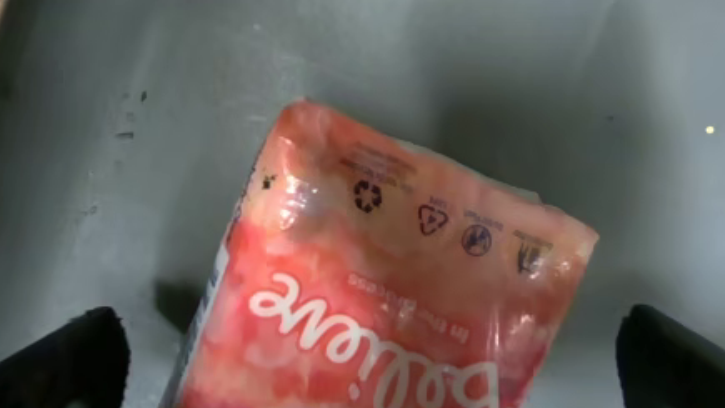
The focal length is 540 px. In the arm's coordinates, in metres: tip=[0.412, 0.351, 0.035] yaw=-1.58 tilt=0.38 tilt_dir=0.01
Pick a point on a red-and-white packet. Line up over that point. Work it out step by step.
Red-and-white packet: at (415, 268)
Where the gripper would land: (371, 308)
Error right in the image: about 0.007 m
Error up in the image: about 0.019 m
Image right, in the arm's axes = (cos(yaw), sin(yaw)) = (cos(-1.58), sin(-1.58)) = (-0.009, -1.000)
Image up, in the arm's axes = (-sin(yaw), cos(yaw)) = (1.000, -0.009)
Move = error right * image right + error up * image up = 0.007 * (-0.009, -1.000) + 0.019 * (1.000, -0.009) = (0.019, -0.007) m
Goal = tip + move = (0.412, 0.351) + (0.019, -0.007) = (0.431, 0.344) m
Distance to move = sqrt(0.019^2 + (-0.007)^2) = 0.02025 m
Lined up to begin with (within 0.02 m)? 0.02025 >= 0.02, so no
